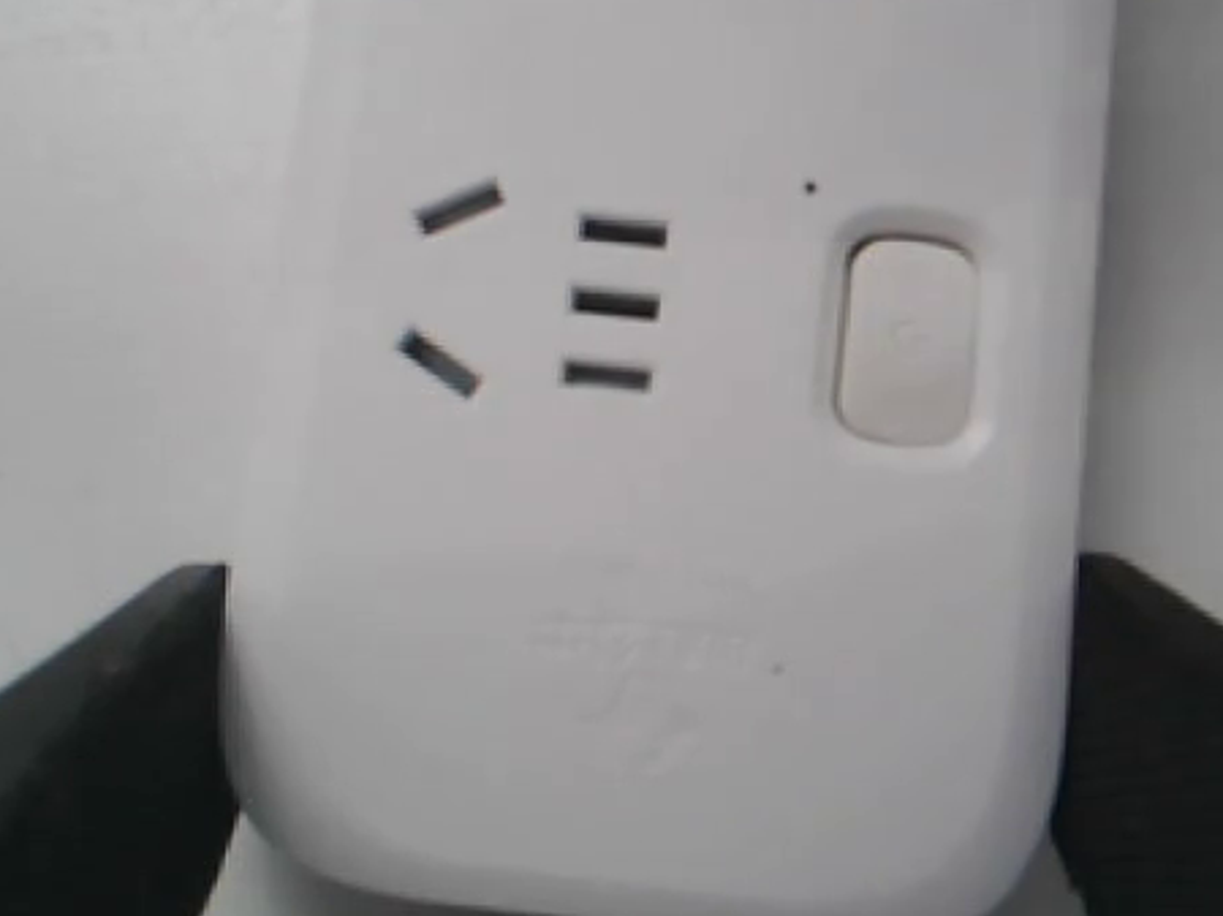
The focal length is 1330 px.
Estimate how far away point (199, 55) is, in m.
0.147
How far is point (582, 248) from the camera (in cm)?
11.2
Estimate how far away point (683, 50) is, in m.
0.115
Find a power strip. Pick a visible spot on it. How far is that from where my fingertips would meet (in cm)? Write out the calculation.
Where the fingertips would meet: pixel (652, 712), depth ≈ 12.0 cm
Power strip: pixel (653, 580), depth ≈ 10.7 cm
Forward = object depth - fingertip depth = 10.7 - 12.0 = -1.3 cm
Right of the fingertips ≈ 0.0 cm
Down from the fingertips ≈ -1.4 cm
Straight-line distance = √(forward² + right² + down²) = √((-1.3)² + 0.0² + (-1.4)²) = 1.9 cm
